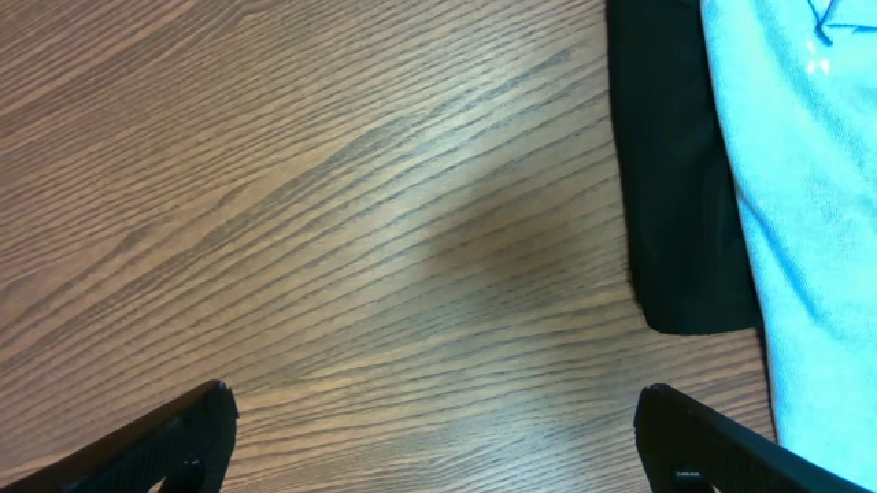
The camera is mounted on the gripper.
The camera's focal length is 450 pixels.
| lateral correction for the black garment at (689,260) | right |
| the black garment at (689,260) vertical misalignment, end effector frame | 27 millimetres down |
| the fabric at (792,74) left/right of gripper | right |
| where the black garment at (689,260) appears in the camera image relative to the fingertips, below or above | above |
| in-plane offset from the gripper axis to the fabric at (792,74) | 161 millimetres right / 58 millimetres up |
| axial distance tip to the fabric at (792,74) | 143 millimetres |
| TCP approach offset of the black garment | 124 millimetres |
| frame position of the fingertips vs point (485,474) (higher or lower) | higher |
